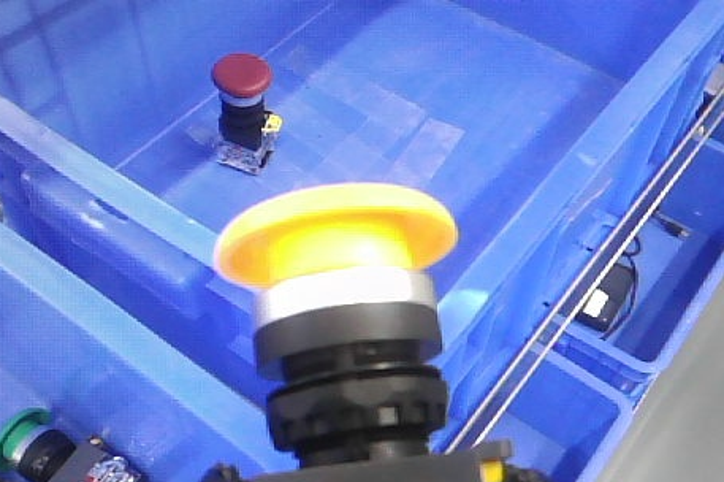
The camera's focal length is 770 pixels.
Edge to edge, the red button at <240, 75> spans 0.042 meters.
